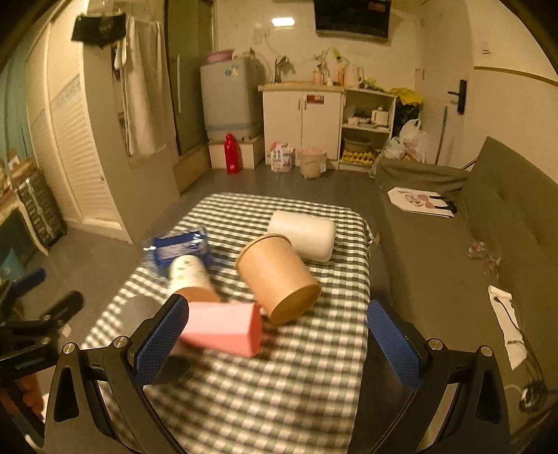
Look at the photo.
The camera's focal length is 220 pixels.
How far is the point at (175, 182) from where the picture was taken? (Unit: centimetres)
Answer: 152
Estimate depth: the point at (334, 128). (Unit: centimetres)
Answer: 168
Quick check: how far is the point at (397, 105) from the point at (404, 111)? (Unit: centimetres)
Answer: 8
